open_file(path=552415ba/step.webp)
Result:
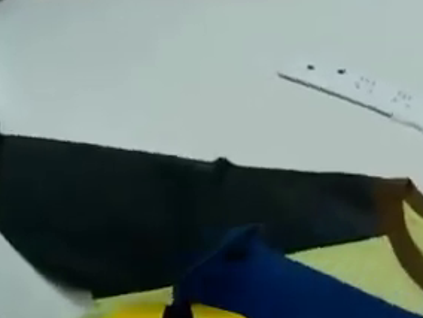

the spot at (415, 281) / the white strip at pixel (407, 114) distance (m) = 0.157
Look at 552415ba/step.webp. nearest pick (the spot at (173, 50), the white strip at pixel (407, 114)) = white strip at pixel (407, 114)
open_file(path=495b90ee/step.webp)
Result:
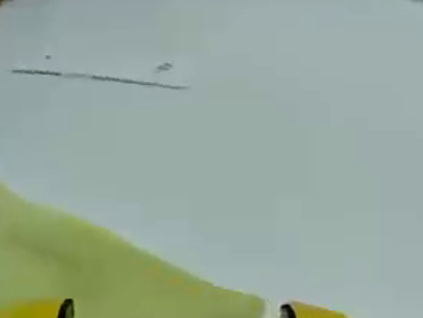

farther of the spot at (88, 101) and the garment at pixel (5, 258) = spot at (88, 101)
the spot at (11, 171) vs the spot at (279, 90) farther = spot at (279, 90)
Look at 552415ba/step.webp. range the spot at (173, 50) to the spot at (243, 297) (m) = 0.309
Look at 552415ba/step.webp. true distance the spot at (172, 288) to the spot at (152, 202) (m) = 0.066
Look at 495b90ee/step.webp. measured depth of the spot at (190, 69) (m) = 0.315
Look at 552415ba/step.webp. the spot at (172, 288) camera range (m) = 0.172
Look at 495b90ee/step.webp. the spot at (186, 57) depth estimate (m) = 0.338
